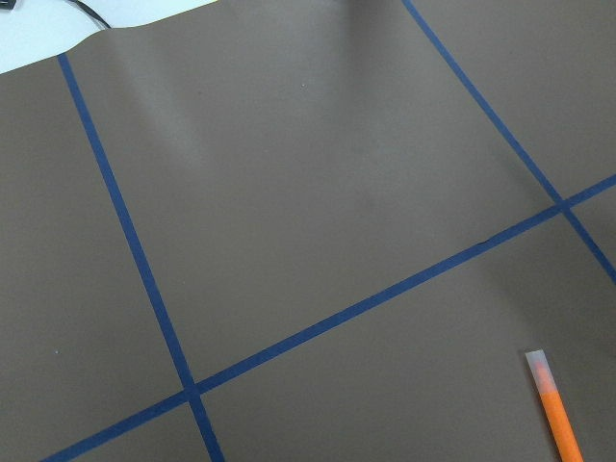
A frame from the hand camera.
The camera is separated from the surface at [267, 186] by 17.9 inches.
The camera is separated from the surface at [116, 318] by 15.8 inches.
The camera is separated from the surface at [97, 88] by 19.1 inches.
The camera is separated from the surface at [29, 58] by 24.6 inches.
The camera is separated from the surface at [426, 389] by 15.4 inches.
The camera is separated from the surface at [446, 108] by 19.5 inches.
